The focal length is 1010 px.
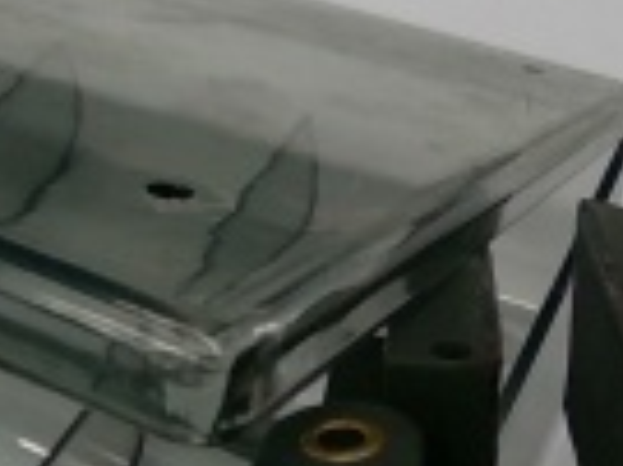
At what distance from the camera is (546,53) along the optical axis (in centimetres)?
23.8

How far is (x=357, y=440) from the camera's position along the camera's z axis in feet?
0.233

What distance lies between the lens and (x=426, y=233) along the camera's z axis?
8.9 cm

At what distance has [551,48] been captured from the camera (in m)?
0.239

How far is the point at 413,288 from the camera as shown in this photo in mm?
86

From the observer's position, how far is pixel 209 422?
7.2 cm

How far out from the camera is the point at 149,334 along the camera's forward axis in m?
0.073

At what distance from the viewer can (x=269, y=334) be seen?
73mm
